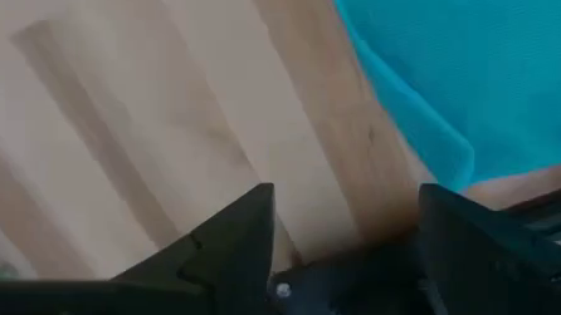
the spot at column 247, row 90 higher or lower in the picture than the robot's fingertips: higher
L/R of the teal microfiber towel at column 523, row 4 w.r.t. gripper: right
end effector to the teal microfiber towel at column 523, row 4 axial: 4.9in
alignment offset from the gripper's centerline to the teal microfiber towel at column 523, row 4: 3.9in to the right and 1.7in up
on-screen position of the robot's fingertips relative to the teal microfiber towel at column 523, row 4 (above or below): below
